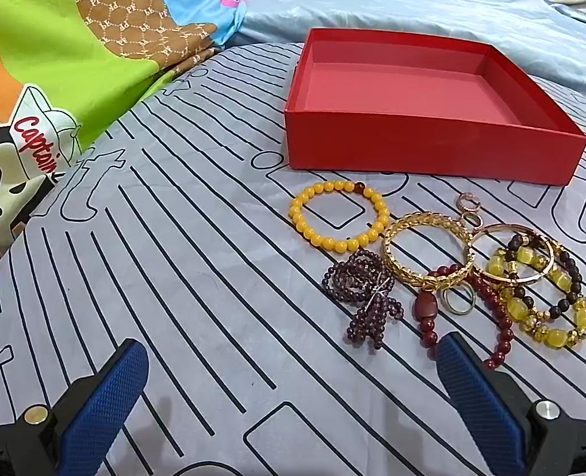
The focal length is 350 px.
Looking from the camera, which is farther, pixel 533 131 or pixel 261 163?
pixel 261 163

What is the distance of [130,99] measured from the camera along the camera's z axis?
366mm

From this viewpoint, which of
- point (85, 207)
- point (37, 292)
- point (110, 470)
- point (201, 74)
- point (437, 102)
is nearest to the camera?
point (110, 470)

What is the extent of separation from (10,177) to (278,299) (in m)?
0.301

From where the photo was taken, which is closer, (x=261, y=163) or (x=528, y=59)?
(x=261, y=163)

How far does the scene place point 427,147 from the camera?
231 millimetres

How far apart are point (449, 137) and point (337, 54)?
0.248m

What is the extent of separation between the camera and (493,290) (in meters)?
0.180

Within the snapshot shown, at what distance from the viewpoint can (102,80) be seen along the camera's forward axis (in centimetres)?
33.8

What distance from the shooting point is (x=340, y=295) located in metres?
0.190

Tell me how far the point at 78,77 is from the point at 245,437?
398 millimetres

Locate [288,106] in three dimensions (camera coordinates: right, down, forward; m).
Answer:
(-0.003, -0.090, 0.232)

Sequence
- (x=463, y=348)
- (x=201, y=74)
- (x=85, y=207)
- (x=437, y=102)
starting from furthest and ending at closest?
(x=201, y=74)
(x=437, y=102)
(x=85, y=207)
(x=463, y=348)

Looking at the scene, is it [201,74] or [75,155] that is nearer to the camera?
[75,155]

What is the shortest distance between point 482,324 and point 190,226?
0.192m

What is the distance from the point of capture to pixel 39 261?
0.214 m

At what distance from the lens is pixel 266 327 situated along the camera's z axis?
18.0 cm

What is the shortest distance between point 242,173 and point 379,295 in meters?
0.144

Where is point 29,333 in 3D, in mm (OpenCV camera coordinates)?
(-168, 62, 175)

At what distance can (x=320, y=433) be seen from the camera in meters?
0.140

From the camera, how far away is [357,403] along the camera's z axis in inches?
5.87

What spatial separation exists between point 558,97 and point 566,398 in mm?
424

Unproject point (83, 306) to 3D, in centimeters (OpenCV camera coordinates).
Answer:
(-13.1, 4.3, 19.0)
